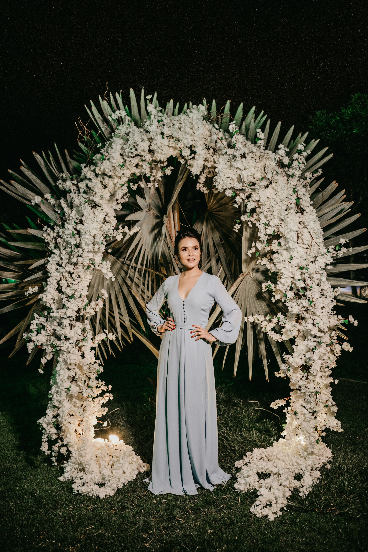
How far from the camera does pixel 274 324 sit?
11.1ft

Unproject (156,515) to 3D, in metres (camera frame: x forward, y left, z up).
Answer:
(2.96, 0.21, -1.89)

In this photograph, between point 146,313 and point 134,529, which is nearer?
point 134,529

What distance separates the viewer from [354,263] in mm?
3623

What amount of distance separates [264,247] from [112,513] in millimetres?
2523

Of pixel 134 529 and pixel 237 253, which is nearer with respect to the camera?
pixel 134 529

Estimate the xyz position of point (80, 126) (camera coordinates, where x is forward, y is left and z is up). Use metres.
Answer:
(5.94, 1.63, 2.37)

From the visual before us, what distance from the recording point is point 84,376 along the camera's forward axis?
128 inches

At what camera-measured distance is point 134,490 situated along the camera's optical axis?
3299 millimetres

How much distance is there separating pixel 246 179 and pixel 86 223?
4.56 feet

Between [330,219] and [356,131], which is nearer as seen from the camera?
[330,219]

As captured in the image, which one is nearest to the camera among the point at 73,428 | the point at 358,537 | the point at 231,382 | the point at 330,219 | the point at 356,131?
the point at 358,537

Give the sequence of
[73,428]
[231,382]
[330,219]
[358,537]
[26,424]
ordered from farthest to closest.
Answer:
[231,382], [26,424], [330,219], [73,428], [358,537]

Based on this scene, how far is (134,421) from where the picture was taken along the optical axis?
508 cm

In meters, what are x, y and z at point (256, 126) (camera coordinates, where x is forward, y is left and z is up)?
(3.66, -0.71, 1.46)

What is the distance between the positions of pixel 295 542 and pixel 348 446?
1678 millimetres

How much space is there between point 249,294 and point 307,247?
2.59 feet

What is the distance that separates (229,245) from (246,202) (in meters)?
0.75

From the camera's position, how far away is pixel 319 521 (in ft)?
9.34

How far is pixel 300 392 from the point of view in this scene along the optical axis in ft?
10.7

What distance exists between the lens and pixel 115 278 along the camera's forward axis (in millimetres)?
3805

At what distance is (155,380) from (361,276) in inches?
476

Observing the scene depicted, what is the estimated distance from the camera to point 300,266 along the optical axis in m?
3.21
